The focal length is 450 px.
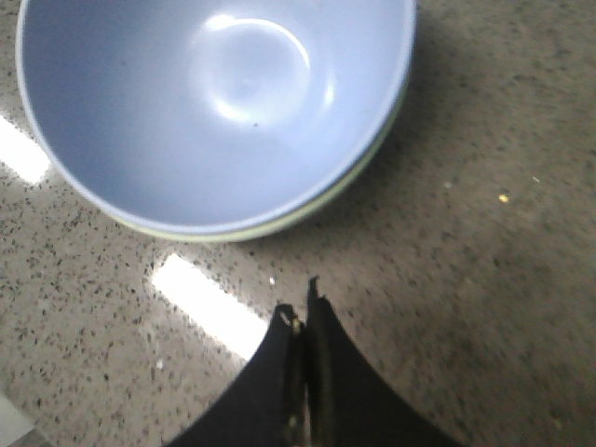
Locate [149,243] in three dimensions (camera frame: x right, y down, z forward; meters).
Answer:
(-0.069, 0.014, 0.207)

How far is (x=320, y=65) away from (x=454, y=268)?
0.10 metres

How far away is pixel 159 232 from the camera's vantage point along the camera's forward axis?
147mm

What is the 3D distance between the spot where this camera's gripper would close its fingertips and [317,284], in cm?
7.0

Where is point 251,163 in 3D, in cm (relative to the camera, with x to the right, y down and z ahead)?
(-2.1, -2.2, 19.6)

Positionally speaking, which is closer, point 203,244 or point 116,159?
point 116,159

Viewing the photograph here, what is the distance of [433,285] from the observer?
179 millimetres

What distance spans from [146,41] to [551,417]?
0.22m

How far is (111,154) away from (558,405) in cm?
18.5

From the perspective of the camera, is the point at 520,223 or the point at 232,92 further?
the point at 232,92

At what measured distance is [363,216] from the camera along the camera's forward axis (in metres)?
0.19

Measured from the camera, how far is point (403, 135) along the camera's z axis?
7.68 inches

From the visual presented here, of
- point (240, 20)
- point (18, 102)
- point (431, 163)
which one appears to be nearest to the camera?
point (431, 163)

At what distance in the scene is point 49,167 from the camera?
228mm

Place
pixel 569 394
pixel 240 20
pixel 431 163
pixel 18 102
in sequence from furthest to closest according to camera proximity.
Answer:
pixel 18 102
pixel 240 20
pixel 431 163
pixel 569 394

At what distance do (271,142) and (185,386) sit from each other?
10.9cm

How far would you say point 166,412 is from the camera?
0.19 metres

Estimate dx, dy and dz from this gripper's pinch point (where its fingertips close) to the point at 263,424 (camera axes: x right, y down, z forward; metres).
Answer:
(-0.006, -0.001, -0.051)

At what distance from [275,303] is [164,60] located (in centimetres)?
11.8

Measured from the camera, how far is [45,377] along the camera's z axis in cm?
20.3

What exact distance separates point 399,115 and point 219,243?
9.6 centimetres

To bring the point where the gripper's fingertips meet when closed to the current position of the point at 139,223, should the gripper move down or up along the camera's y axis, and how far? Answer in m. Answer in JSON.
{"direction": "up", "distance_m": 0.028}

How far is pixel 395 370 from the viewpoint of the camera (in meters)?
0.17

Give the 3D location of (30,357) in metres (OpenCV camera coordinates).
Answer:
(-0.122, 0.064, 0.206)

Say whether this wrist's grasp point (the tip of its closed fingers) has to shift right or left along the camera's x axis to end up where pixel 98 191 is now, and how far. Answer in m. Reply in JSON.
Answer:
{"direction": "left", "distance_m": 0.068}

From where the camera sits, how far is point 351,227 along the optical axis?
19.0cm

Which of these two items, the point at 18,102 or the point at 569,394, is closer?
the point at 569,394
